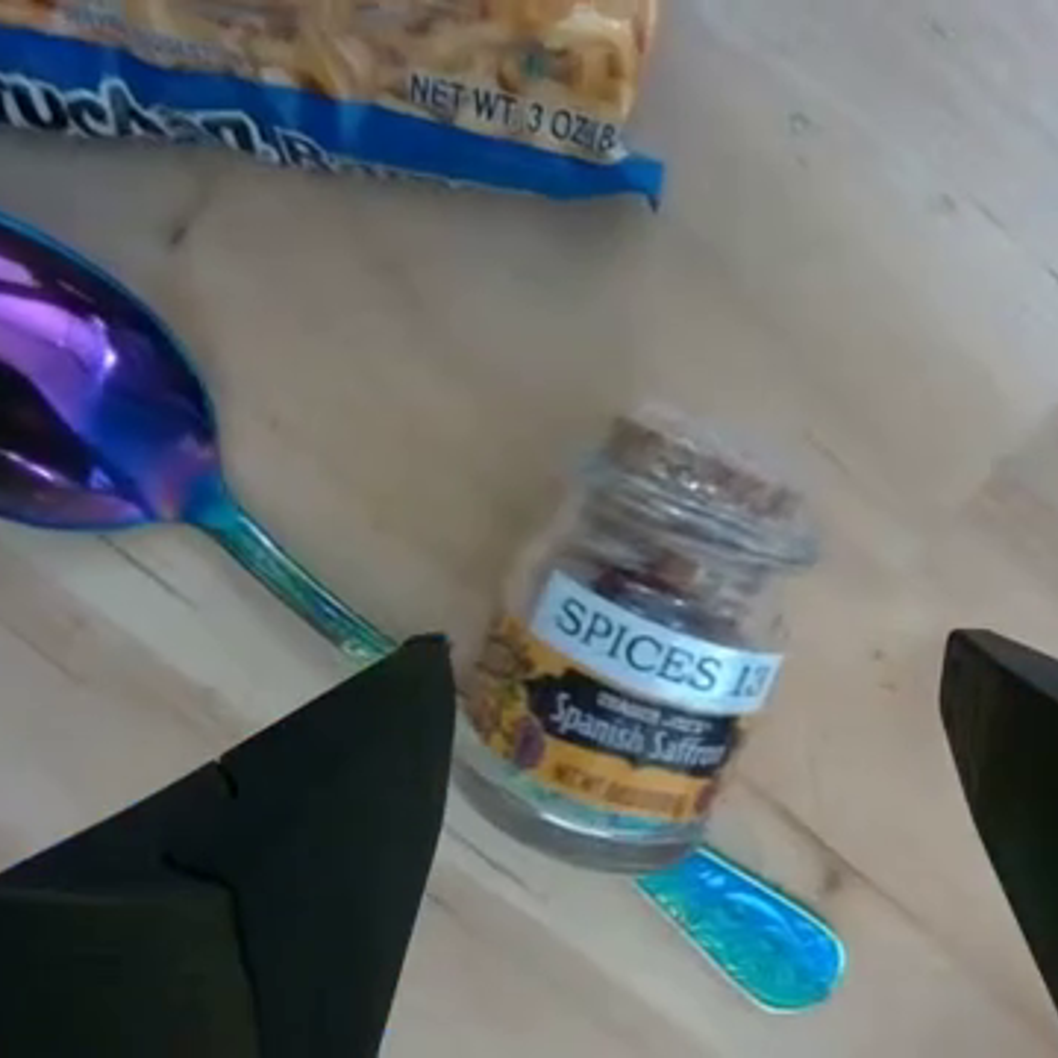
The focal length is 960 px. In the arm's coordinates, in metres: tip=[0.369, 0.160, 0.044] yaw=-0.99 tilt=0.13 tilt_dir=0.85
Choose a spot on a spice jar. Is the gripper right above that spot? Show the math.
Spice jar: at (621, 677)
Spot straight below the gripper: (720, 636)
Offset right in the image ~ -0.013 m
Offset up in the image ~ -0.005 m
Image right, in the arm's axes = (cos(yaw), sin(yaw)) = (cos(-0.99), sin(-0.99)) = (0.549, -0.836)
Image up, in the arm's axes = (-sin(yaw), cos(yaw)) = (0.836, 0.549)
Move = offset right * image right + offset up * image up = -0.013 * (0.549, -0.836) + (-0.005) * (0.836, 0.549) = (-0.011, 0.008) m
Goal = tip + move = (0.369, 0.160) + (-0.011, 0.008) = (0.358, 0.168) m
Length of the move = sqrt((-0.011)**2 + 0.008**2) = 0.014 m
Lined up (within 0.02 m)? 0.014 < 0.02, so yes
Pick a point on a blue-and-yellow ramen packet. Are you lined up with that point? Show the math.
Blue-and-yellow ramen packet: at (445, 89)
Spot straight below the gripper: (720, 636)
Offset right in the image ~ -0.036 m
Offset up in the image ~ 0.069 m
Image right, in the arm's axes = (cos(yaw), sin(yaw)) = (cos(-0.99), sin(-0.99)) = (0.549, -0.836)
Image up, in the arm's axes = (-sin(yaw), cos(yaw)) = (0.836, 0.549)
Move = offset right * image right + offset up * image up = -0.036 * (0.549, -0.836) + 0.069 * (0.836, 0.549) = (0.038, 0.068) m
Goal = tip + move = (0.369, 0.160) + (0.038, 0.068) = (0.407, 0.228) m
Length of the move = sqrt(0.038**2 + 0.068**2) = 0.078 m
Lined up (within 0.02 m)? 0.078 >= 0.02, so no
